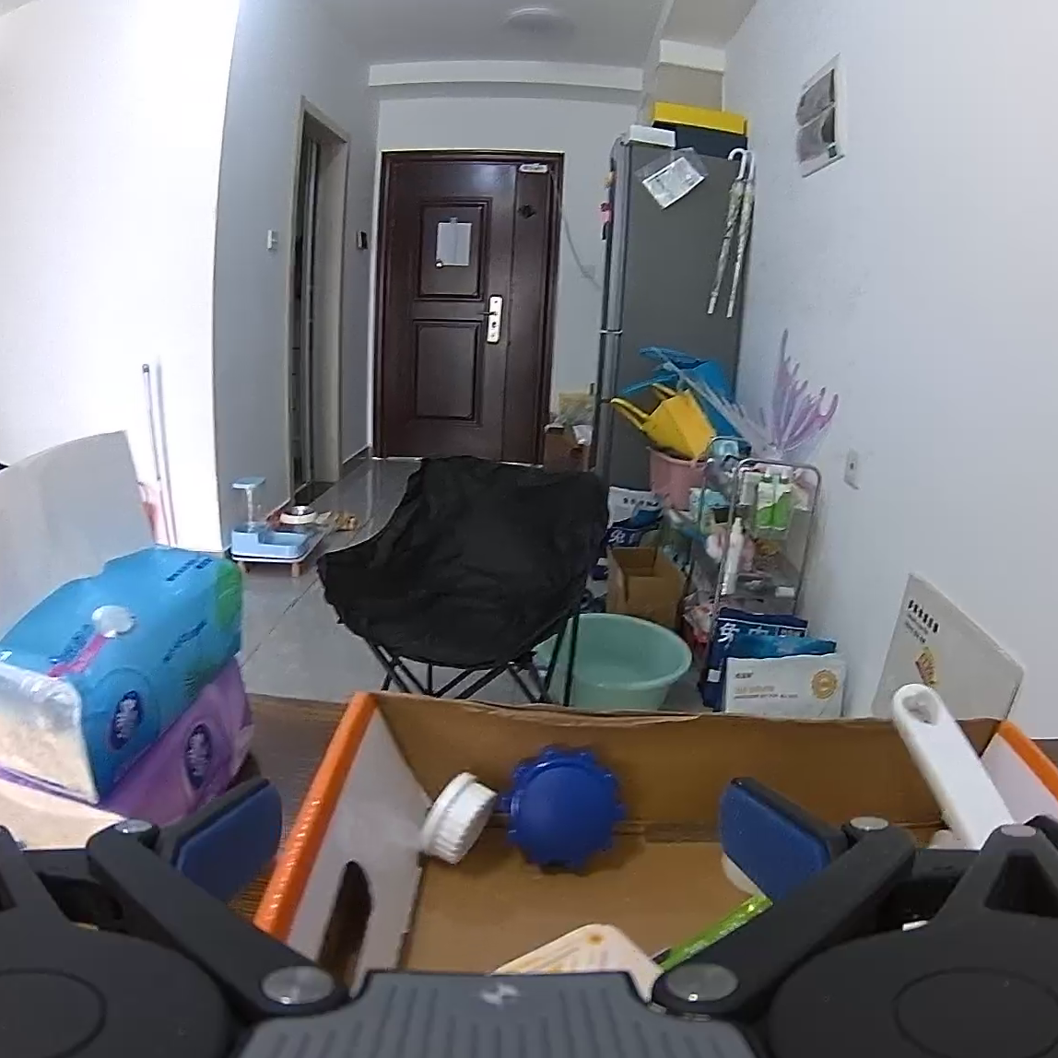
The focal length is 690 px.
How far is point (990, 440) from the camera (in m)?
0.954
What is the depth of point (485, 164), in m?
3.722
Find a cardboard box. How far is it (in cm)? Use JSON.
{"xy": [646, 584], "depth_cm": 204.1}
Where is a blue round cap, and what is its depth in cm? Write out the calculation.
Location: (559, 805)
Edge pixels: (516, 845), (607, 770)
Size in the image = sqrt((607 - 516)^2 + (845 - 770)^2) = 118 px
Real size: about 5.1 cm
Distance = focal length * real size / size in the image = 690 * 5.1 / 118 = 29.8 cm
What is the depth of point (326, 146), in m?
3.091
